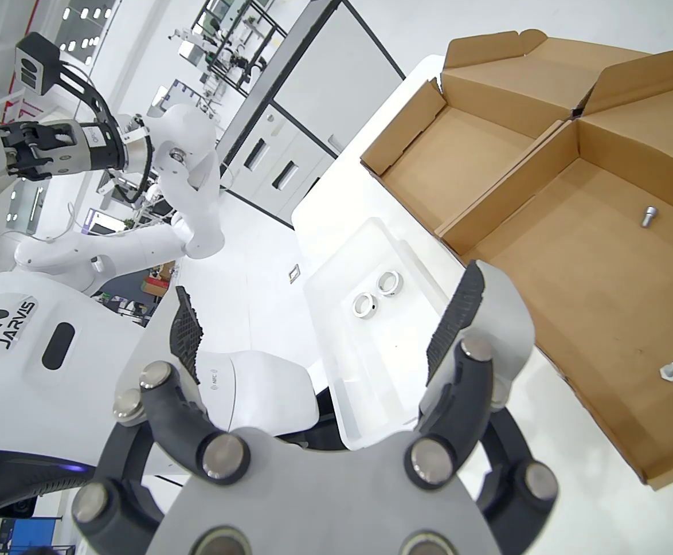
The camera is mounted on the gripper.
How far away from the viewer does the spot at pixel (105, 14) sit (inches)? 156.6 inches
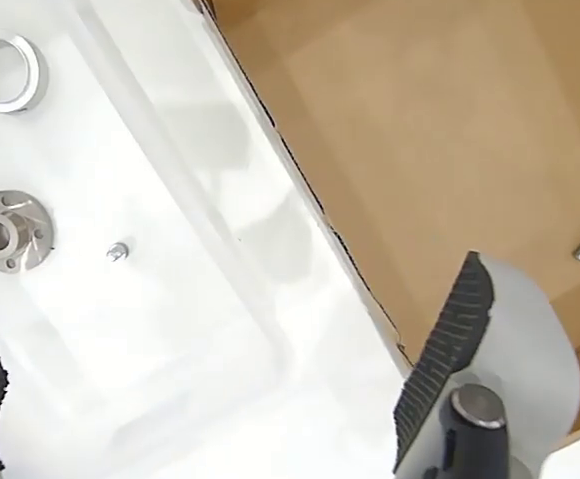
How far away from the viewer does the spot at pixel (98, 295) sit (inches)? 12.5 inches
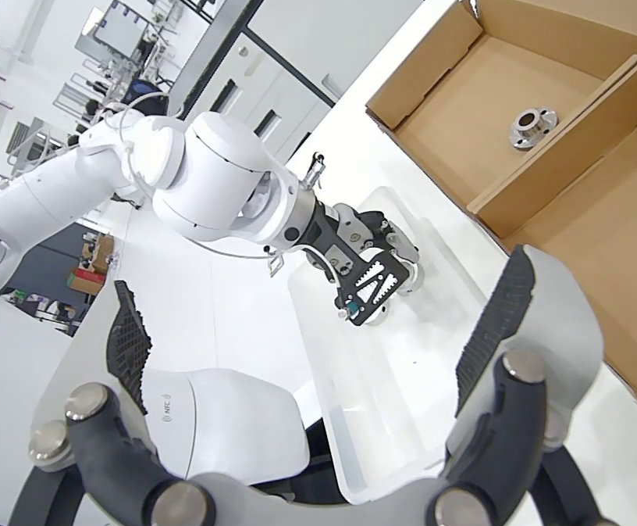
How far away from the viewer does the spot at pixel (601, 409) sit (inches)? 11.8 inches
